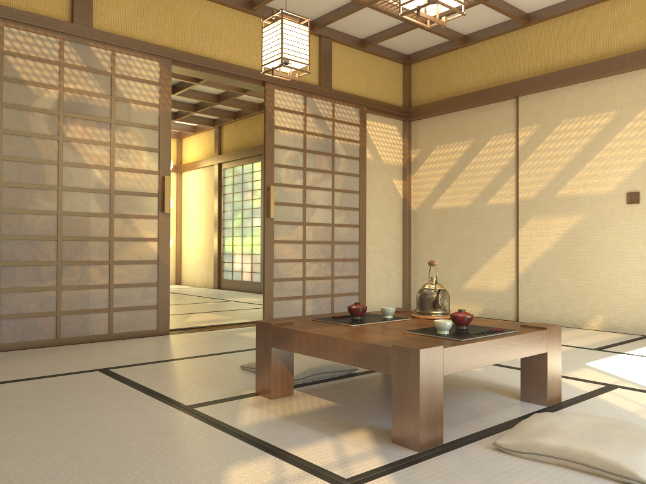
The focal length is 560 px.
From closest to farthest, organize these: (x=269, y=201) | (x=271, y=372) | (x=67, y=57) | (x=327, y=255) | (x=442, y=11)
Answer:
(x=271, y=372)
(x=442, y=11)
(x=67, y=57)
(x=269, y=201)
(x=327, y=255)

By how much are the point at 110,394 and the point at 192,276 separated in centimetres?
822

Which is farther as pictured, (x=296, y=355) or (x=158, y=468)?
(x=296, y=355)

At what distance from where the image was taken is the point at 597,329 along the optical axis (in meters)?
4.95

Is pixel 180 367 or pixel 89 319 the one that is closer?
pixel 180 367

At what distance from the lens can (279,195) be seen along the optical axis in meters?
5.31

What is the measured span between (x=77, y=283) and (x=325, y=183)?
2.58 meters

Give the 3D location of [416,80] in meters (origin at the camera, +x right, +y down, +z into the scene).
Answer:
(1.09, -1.90, 6.56)

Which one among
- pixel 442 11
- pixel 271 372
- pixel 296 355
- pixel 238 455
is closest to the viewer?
pixel 238 455

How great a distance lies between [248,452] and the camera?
6.23 feet

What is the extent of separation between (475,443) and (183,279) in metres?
9.59

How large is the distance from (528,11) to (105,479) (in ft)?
17.7

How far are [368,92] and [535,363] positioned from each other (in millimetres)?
4359

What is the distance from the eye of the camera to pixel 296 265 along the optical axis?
5.43 meters

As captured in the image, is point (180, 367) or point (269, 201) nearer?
point (180, 367)

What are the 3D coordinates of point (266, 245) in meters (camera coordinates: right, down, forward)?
(-0.52, 0.03, 5.19)

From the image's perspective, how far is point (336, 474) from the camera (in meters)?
1.71

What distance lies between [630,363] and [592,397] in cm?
101

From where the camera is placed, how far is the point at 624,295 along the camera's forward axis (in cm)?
478

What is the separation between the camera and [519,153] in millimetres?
5544

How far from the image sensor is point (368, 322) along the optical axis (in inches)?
104

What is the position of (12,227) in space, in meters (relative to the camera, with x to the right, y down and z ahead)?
(-2.13, -0.10, 3.83)

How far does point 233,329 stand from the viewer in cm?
481
